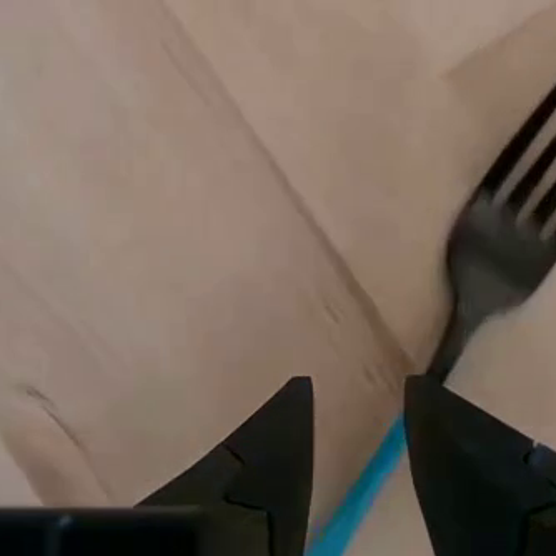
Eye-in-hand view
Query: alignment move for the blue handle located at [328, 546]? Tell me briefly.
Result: About 0.7 cm left and 4.3 cm down.
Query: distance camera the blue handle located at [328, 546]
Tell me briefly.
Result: Close to 12.7 cm.
